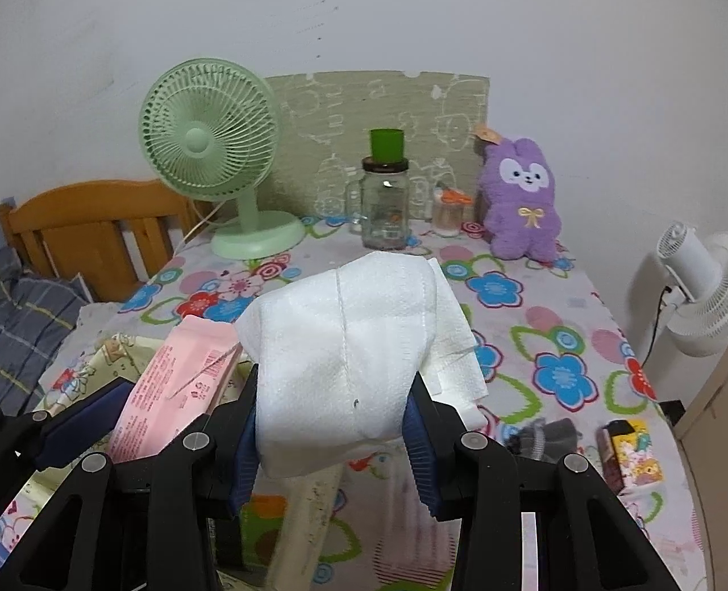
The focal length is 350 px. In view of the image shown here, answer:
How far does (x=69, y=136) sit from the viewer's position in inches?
23.38

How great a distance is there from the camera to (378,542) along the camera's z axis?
0.204m

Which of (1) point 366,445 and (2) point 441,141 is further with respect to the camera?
(2) point 441,141

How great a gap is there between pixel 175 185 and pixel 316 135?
10.95 inches

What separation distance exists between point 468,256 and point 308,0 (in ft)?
1.736

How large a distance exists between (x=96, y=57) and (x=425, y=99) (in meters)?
0.751

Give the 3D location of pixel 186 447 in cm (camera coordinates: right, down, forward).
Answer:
(-4.2, 3.7, 7.1)

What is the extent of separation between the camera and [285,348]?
0.341ft

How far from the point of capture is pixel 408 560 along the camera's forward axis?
0.628 feet

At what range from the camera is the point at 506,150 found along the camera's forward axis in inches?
21.04

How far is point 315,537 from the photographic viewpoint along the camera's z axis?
0.161 m

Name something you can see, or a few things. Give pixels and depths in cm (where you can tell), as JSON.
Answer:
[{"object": "table", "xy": [558, 328], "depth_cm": 39.0}, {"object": "wooden headboard", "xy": [92, 221], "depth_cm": 69.9}, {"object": "green desk fan", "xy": [209, 147], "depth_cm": 39.8}, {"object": "plaid pillow", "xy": [4, 323]}, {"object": "glass jar", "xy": [386, 206]}, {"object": "white fan", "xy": [706, 291]}]

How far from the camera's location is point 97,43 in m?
0.462

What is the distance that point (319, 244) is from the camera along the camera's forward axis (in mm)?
578

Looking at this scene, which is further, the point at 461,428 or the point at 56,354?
the point at 56,354

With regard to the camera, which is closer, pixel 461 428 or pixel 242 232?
pixel 461 428

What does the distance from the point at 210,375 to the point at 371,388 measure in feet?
0.238

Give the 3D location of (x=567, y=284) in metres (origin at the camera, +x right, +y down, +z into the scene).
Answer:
(0.311, -0.014, 0.470)
